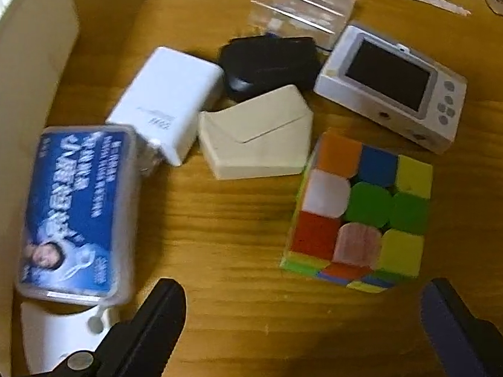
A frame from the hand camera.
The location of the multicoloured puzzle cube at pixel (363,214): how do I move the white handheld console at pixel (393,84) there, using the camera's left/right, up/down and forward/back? 3.0 centimeters to the left, 7.2 centimeters down, 6.3 centimeters back
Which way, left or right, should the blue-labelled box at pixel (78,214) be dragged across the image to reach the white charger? right
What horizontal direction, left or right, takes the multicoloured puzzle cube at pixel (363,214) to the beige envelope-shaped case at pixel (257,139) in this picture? left
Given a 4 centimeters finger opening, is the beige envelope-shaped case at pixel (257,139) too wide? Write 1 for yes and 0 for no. 1
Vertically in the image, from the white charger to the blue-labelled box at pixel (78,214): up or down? down
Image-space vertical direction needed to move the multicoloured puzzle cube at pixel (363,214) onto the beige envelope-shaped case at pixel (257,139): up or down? up
